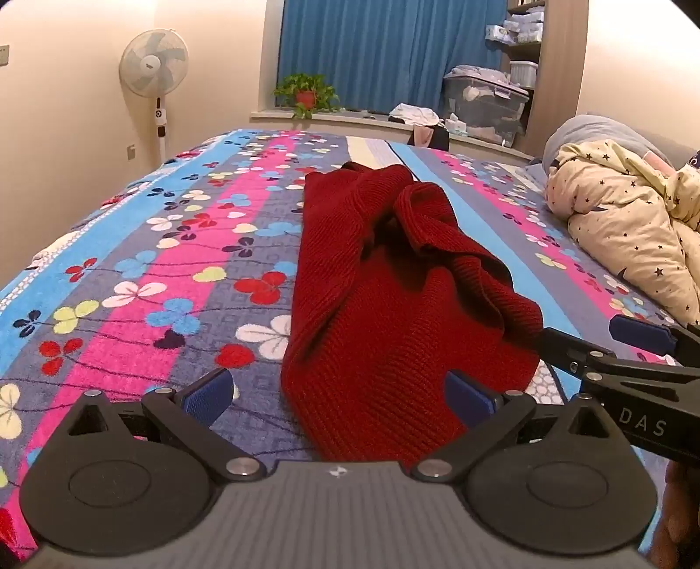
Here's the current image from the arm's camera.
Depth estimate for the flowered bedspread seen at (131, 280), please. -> Approximately 37.2 cm
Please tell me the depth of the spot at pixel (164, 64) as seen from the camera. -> Approximately 129.1 cm
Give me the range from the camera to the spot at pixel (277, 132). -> Approximately 138.6 cm
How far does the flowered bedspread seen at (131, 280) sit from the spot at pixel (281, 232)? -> Approximately 25.4 cm
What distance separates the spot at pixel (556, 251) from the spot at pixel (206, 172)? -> Approximately 93.3 cm
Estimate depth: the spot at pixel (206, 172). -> Approximately 79.4 cm
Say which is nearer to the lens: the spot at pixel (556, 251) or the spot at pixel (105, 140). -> The spot at pixel (556, 251)
